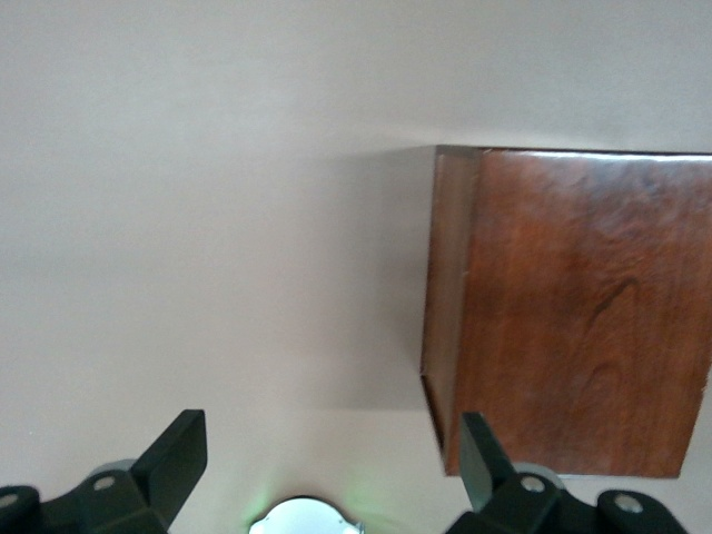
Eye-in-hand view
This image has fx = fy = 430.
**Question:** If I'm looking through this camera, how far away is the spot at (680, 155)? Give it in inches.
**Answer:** 14.9

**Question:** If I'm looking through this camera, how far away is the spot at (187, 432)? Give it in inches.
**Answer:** 5.3

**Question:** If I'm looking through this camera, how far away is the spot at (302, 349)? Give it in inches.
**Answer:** 25.9

